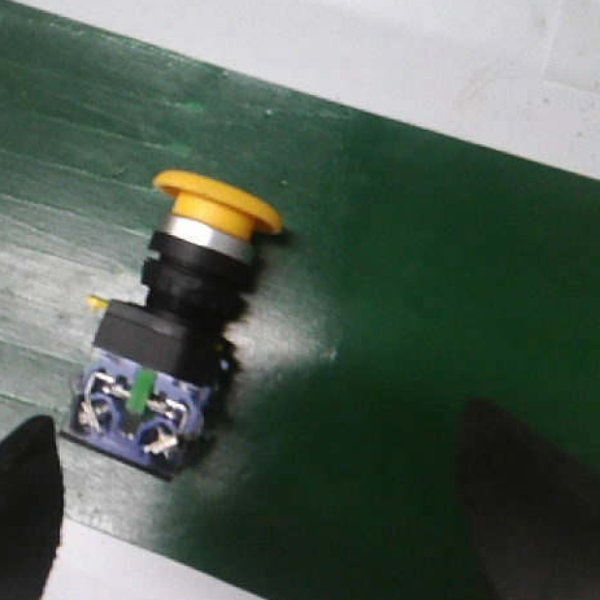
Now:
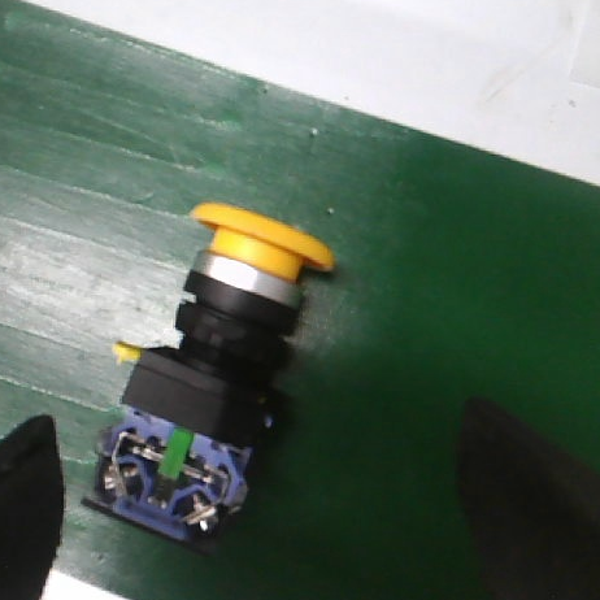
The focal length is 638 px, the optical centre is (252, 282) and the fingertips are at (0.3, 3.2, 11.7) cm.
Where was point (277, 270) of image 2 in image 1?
[231, 229]
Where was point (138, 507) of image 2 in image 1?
[109, 438]
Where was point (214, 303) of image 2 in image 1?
[175, 258]
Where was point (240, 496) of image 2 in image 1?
[198, 428]
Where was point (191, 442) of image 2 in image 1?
[154, 380]
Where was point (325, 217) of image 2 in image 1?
[279, 189]
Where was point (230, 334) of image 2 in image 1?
[188, 285]
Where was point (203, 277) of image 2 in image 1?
[165, 235]
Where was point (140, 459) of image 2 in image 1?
[110, 396]
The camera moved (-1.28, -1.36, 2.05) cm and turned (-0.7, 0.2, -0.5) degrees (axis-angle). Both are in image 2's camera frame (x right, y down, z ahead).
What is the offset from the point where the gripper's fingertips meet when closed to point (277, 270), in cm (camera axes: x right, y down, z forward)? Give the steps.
In image 1: (231, 229)
Lens distortion: small
Corrected for the turn = (231, 229) rotated by (0.7, -0.2, 0.5) degrees = (229, 221)
Disparity in y = 221 - 270 = -49 px
Pixels from centre = 221 - 282 = -61 px
Depth = (focal length * move down - pixels from centre * move ahead) / disparity = (638 * (-1.36) - (-61) * 2.05) / (-49) = (-867.68 - (-125.05)) / (-49) = -742.63 / (-49) = 15.2 cm
Right of the camera = (x - centre x) * depth / focal length = (277 - 252) * 15.2 / 638 = 0.6 cm
Down from the camera = (y - centre y) * depth / focal length = (270 - 282) * 15.2 / 638 = -0.3 cm
From the fingertips = (right, down, depth) - fingertips = (0.6, -0.3, 15.2) - (0.3, 3.2, 11.7) = (0.3, -3.5, 3.5) cm
Between the fingers? no
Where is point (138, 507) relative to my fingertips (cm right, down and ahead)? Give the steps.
In image 1: (109, 438)
Lens distortion: small
Corrected for the turn = (109, 438) rotated by (0.7, -0.2, 0.5) degrees = (106, 429)
Disparity in y = 429 - 507 = -78 px
Pixels from centre = 429 - 282 = 147 px
Depth = (focal length * move down - pixels from centre * move ahead) / disparity = (638 * (-1.36) - 147 * 2.05) / (-78) = (-867.68 - 301.35) / (-78) = -1169.03 / (-78) = 15.0 cm
Right of the camera = (x - centre x) * depth / focal length = (138 - 252) * 15.0 / 638 = -2.7 cm
Down from the camera = (y - centre y) * depth / focal length = (507 - 282) * 15.0 / 638 = 5.3 cm
From the fingertips = (right, down, depth) - fingertips = (-2.7, 5.3, 15.0) - (0.3, 3.2, 11.7) = (-3.0, 2.1, 3.3) cm
Between the fingers? no
